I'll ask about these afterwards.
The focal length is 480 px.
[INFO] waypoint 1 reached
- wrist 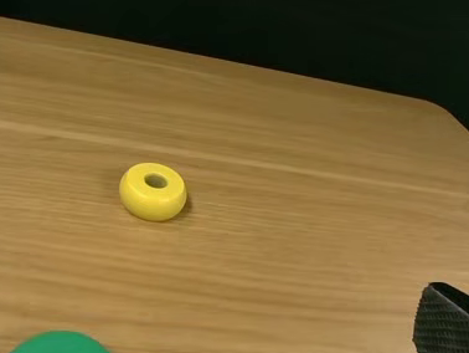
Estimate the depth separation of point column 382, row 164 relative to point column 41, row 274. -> Around 0.237 m
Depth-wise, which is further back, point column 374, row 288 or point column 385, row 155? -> Point column 385, row 155
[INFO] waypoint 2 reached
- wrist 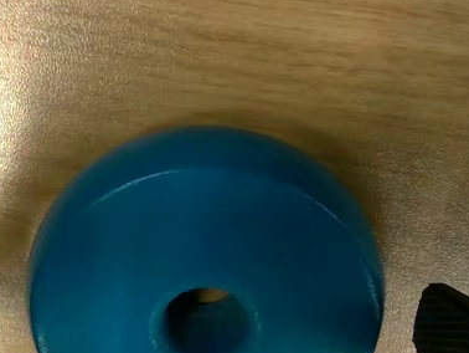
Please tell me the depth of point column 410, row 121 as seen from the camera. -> Around 0.097 m
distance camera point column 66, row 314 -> Around 0.081 m
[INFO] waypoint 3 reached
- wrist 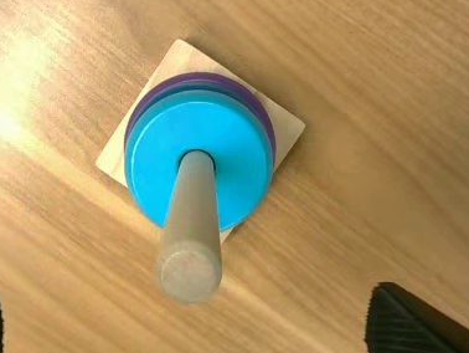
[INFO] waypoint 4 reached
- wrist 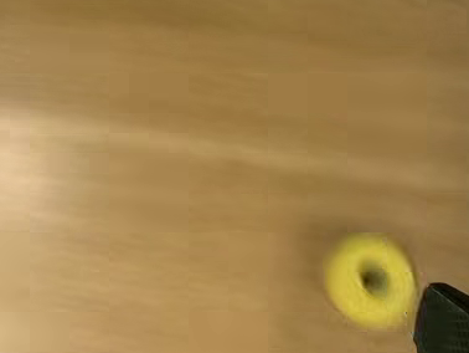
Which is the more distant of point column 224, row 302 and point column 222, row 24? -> Point column 222, row 24
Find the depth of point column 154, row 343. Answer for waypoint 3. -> Around 0.304 m
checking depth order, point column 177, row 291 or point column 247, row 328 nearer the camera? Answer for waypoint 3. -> Point column 177, row 291
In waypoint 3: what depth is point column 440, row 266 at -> Around 0.306 m
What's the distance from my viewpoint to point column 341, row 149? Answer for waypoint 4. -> Around 0.321 m
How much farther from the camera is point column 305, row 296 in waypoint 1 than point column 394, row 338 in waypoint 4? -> 0.045 m
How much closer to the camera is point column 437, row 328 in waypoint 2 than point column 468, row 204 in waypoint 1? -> 0.406 m
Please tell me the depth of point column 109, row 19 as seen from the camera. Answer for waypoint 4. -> Around 0.338 m
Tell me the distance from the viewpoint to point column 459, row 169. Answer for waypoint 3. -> Around 0.294 m
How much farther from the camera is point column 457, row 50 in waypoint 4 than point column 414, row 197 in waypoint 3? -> 0.059 m
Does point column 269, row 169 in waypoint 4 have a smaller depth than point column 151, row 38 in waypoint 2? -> Nope
